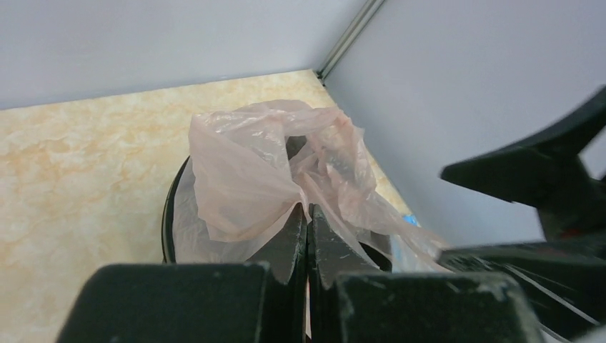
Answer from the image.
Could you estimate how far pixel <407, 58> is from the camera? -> Approximately 773 mm
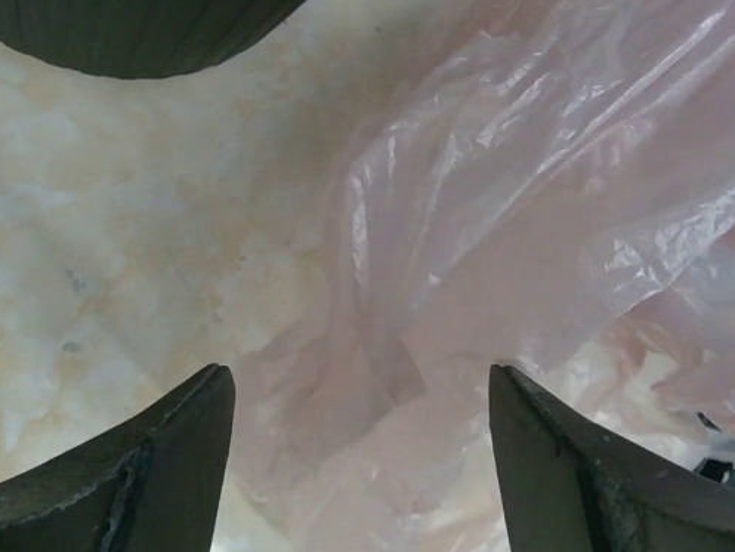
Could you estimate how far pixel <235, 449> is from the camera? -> Approximately 271 mm
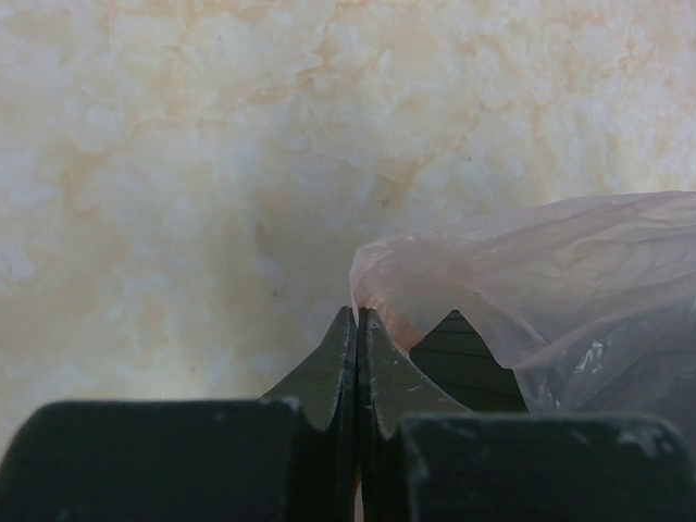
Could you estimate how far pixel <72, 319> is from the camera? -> Approximately 242 mm
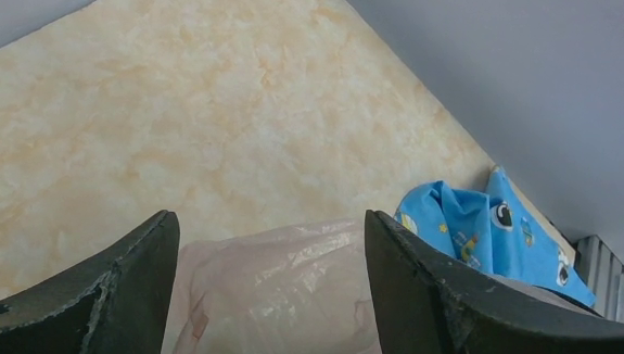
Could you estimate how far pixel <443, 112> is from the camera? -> Approximately 728 mm
